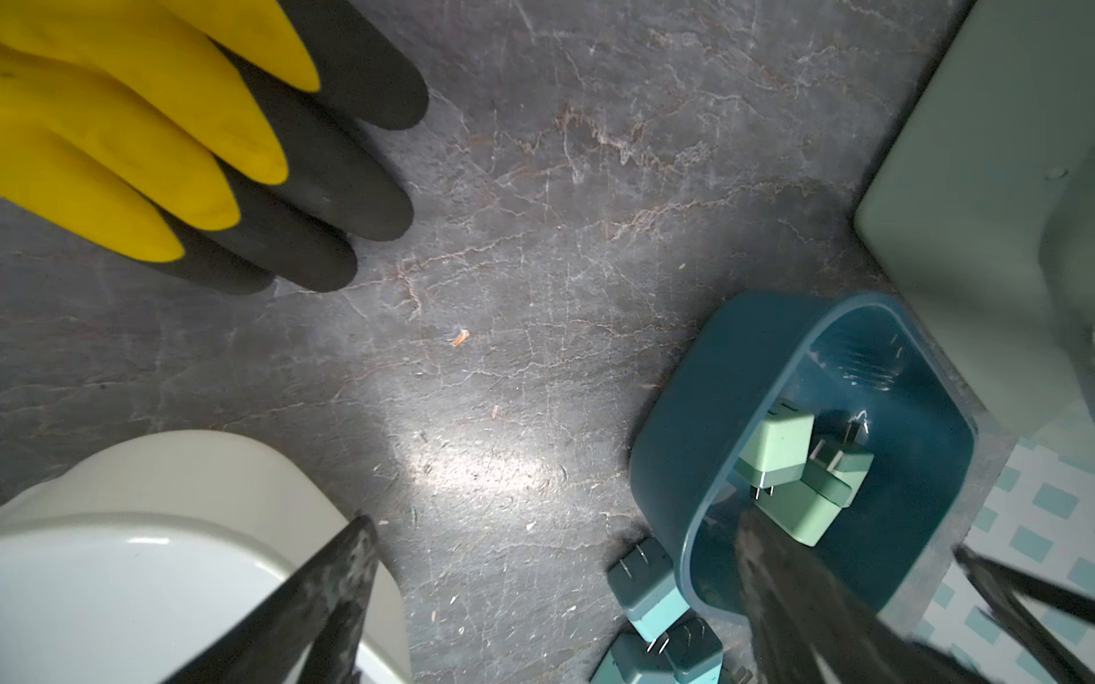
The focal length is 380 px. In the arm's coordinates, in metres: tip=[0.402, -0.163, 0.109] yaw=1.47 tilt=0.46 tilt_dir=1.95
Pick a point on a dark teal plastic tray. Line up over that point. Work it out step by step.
Dark teal plastic tray: at (838, 354)
Going straight down, the gripper lands at: (470, 399)
Gap right in the picture ≈ 0.241 m
Gap up in the picture ≈ -0.005 m (measured parallel to the ground, though from here the point appears above the landing spot)
Picture right, in the arm's axes = (cos(yaw), sin(yaw)) = (cos(1.47), sin(1.47)) = (0.101, 0.995)
Picture up, in the arm's axes = (-sin(yaw), cos(yaw)) = (-0.995, 0.101)
Move = gap right · picture right + gap up · picture up = 0.241 · (0.101, 0.995) + (-0.005) · (-0.995, 0.101) = (0.029, 0.239) m
New position = tip + move = (0.402, -0.163) + (0.029, 0.239) = (0.431, 0.076) m
Length of the move = √(0.029² + 0.239²) = 0.241 m
Lined up before the move (within 0.02 m)? 0.241 ≥ 0.02, so no
